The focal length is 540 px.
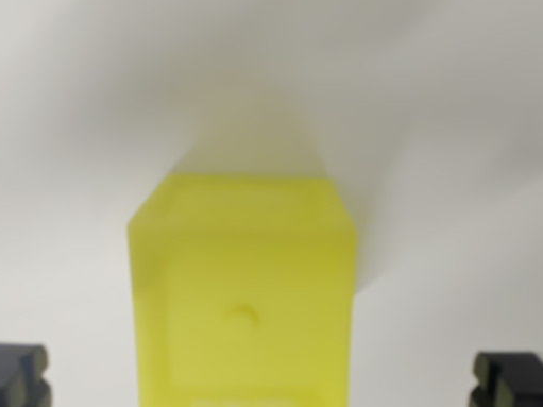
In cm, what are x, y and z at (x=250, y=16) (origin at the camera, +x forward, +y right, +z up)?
(16.4, -0.6, 5.6)

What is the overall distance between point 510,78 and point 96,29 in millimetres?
128

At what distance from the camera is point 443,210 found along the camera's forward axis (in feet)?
0.592

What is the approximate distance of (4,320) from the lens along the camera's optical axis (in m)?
0.192

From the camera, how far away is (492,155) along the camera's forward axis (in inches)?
6.90

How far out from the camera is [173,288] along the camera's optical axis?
5.20 inches

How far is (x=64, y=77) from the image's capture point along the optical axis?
0.555ft

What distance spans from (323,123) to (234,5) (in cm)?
4.5

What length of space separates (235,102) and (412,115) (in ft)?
0.184

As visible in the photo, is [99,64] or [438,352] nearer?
[99,64]

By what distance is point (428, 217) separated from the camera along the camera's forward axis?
0.181 metres

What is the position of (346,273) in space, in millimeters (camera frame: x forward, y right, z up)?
(130, 18, -17)

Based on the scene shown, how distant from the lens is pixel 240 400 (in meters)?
0.140

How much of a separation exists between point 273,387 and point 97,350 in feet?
0.279

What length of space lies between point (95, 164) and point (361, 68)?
0.298 ft

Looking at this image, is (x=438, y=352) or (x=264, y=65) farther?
(x=438, y=352)

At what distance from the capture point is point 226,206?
0.145 metres

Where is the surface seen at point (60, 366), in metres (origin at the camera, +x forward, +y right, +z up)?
(0.196, -0.078, -0.060)

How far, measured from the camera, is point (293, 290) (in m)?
0.132

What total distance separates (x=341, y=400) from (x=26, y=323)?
119mm
